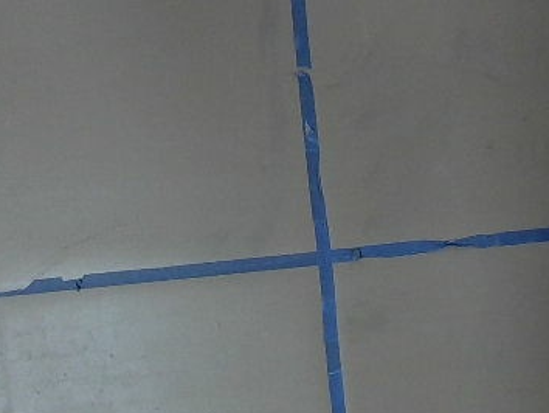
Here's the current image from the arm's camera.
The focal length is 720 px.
> Estimate the distance from the camera to the spot at pixel 518,374.
Options: 520 mm | 921 mm | 1629 mm | 2883 mm
520 mm
> distance from camera to the spot at pixel 87,390?
Options: 870 mm | 534 mm
534 mm
> Give the depth of the spot at pixel 75,79 relative to the camera.
Options: 528 mm | 131 mm | 263 mm | 1060 mm
528 mm
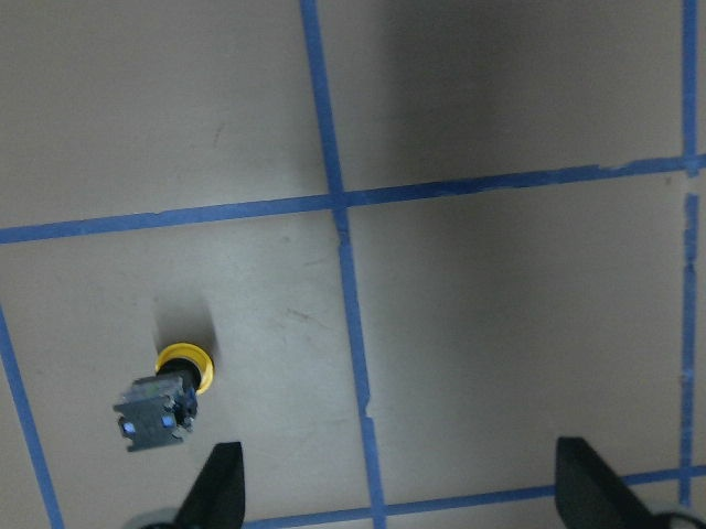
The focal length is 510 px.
> Estimate the distance from the camera to the spot at pixel 140,158.
Options: 329 mm | 200 mm | 541 mm | 890 mm
329 mm
> distance from camera to the spot at pixel 631,183?
Options: 203 mm | 347 mm
347 mm
> Give the depth of the spot at pixel 638,345 relative to the camera.
Options: 375 mm | 1723 mm | 175 mm | 804 mm
375 mm
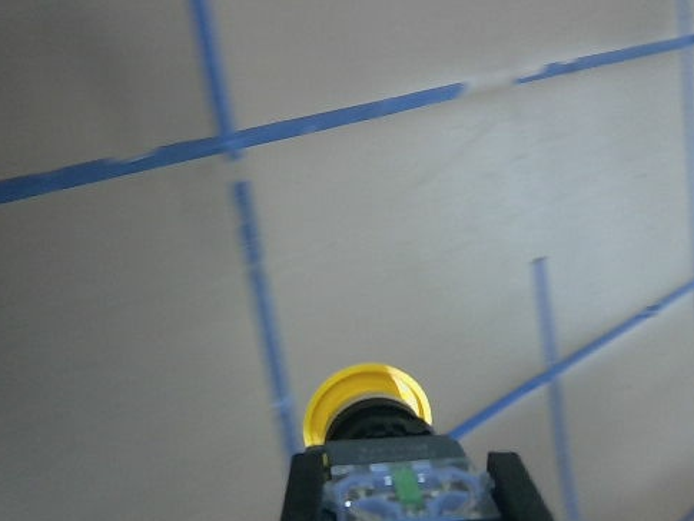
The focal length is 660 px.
> Estimate the distance from the camera to the spot at pixel 72,332.
Options: 87 mm | 169 mm | 326 mm
326 mm
> distance from camera to the spot at pixel 23,397?
Options: 215 mm | 316 mm
316 mm
> Give the depth of the spot at pixel 676,70 relative to the camera.
Options: 113 mm | 628 mm | 200 mm | 354 mm
628 mm
